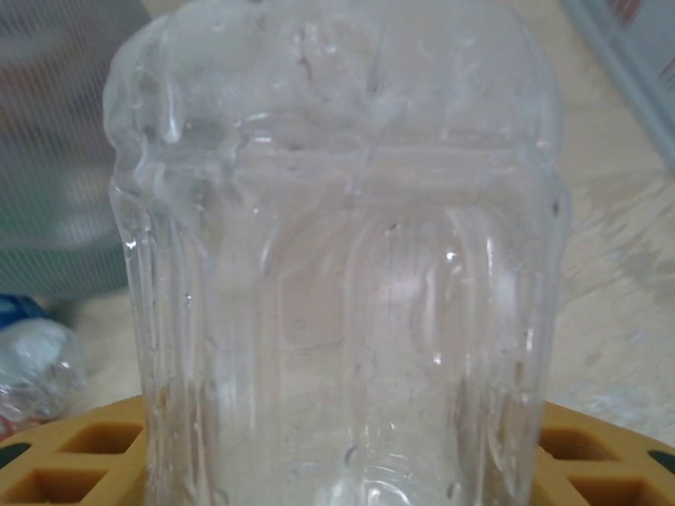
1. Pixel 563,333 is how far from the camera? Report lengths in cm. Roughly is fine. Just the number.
27
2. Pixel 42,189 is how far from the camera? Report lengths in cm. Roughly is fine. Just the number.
19
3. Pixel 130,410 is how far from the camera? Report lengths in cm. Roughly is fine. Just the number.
8
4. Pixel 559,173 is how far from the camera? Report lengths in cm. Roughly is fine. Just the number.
30
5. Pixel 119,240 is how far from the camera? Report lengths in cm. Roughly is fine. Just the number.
26
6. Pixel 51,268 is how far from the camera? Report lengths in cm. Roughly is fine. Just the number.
24
